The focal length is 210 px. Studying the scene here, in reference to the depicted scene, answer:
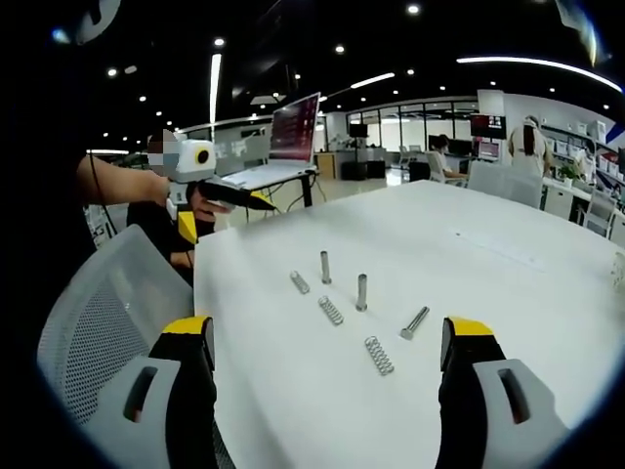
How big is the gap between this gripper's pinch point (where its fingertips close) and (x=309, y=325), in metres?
0.15

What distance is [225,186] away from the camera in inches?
12.28

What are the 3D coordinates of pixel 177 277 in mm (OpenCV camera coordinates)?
(-276, 90, 322)

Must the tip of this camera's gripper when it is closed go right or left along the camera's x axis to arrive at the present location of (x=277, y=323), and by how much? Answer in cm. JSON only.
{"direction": "left", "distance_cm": 6.4}

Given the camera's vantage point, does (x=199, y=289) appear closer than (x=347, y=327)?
No

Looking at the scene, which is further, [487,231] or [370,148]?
[370,148]

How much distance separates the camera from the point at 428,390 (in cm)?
14.2

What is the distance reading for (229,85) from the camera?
3.35 m

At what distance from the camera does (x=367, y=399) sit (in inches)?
5.90

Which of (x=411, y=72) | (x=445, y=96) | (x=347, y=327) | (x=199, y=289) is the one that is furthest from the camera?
(x=445, y=96)

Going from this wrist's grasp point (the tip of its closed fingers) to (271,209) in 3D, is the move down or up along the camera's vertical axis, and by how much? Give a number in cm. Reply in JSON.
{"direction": "up", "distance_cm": 9.6}

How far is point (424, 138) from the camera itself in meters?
4.94

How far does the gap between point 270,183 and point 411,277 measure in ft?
1.39

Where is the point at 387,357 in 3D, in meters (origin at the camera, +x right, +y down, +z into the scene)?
(0.075, 0.145, 0.195)

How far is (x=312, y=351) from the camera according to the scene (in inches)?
8.53

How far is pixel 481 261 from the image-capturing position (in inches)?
12.87

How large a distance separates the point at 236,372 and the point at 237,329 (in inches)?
2.90

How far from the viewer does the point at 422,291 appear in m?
0.29

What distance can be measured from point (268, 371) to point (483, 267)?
1.336 feet

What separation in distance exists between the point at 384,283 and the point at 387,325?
0.302ft

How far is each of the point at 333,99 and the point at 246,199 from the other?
6252mm

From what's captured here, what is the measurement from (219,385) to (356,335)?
180 millimetres

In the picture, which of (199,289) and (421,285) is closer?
(421,285)

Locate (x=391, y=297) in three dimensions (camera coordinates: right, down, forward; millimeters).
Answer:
(107, 102, 291)

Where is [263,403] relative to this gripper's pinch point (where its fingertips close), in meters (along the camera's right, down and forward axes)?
(-0.063, 0.115, 0.025)

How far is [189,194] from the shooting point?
291 mm

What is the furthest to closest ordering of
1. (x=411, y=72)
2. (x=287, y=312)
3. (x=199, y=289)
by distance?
(x=411, y=72) > (x=199, y=289) > (x=287, y=312)
